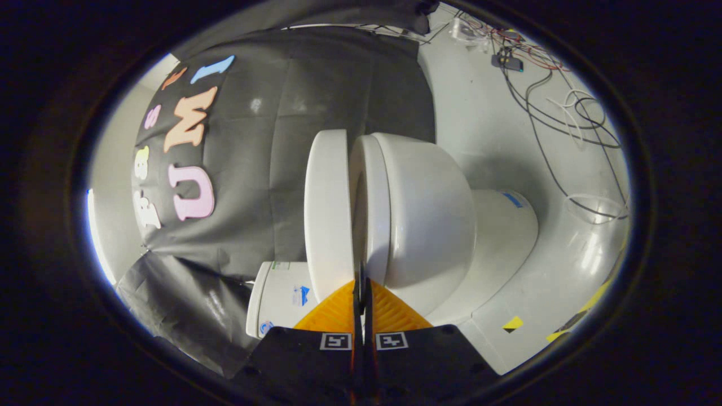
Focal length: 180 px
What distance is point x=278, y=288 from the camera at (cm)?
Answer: Roughly 43.4 centimeters from the viewpoint.
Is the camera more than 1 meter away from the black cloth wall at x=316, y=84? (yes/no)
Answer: no
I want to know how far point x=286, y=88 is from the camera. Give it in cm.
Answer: Around 51.3 centimeters.
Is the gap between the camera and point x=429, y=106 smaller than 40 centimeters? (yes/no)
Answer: no
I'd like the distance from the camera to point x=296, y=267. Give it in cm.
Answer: 52.3 centimeters.
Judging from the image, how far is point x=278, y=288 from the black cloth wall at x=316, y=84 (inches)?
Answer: Close to 32.0 inches.
